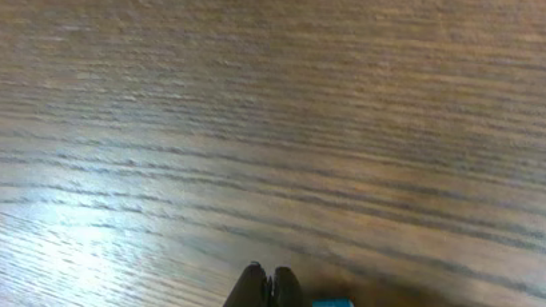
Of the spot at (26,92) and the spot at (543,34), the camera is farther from the spot at (26,92).
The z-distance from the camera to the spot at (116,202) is 0.14 m.
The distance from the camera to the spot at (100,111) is 0.13 m.
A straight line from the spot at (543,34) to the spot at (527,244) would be 0.05 m long.
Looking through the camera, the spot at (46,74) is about 0.14 m away.
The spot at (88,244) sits 0.15 m from the camera.
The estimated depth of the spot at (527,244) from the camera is 0.11 m.
